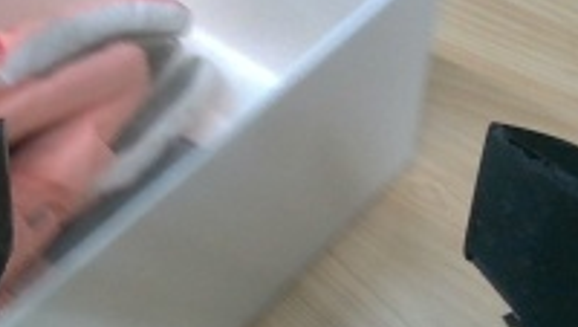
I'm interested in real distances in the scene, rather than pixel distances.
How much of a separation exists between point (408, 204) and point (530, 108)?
0.318ft

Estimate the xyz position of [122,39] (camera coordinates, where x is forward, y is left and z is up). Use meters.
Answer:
(0.302, 0.083, 0.062)

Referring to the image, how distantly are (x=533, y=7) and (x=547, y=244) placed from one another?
38.6 cm

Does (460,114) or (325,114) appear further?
(460,114)

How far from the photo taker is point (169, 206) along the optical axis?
0.196 m

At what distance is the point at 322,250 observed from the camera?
13.10 inches

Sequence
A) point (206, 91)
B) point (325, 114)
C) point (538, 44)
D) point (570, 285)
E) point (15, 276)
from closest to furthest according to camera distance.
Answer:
point (570, 285) → point (325, 114) → point (15, 276) → point (206, 91) → point (538, 44)

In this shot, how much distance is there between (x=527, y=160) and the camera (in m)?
0.090

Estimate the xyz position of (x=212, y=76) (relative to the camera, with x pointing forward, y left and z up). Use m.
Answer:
(0.378, 0.047, 0.053)

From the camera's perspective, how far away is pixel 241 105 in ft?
1.272

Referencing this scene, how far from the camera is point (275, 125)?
223 mm

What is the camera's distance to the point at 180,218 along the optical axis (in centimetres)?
20.7

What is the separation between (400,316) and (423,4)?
0.478ft

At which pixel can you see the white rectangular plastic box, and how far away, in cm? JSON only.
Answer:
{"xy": [319, 96], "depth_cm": 23.6}

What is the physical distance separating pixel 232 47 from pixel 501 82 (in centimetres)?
16.4

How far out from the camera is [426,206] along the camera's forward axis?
0.350m

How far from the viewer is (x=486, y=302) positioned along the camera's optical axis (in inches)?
12.52

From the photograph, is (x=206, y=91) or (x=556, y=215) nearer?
(x=556, y=215)
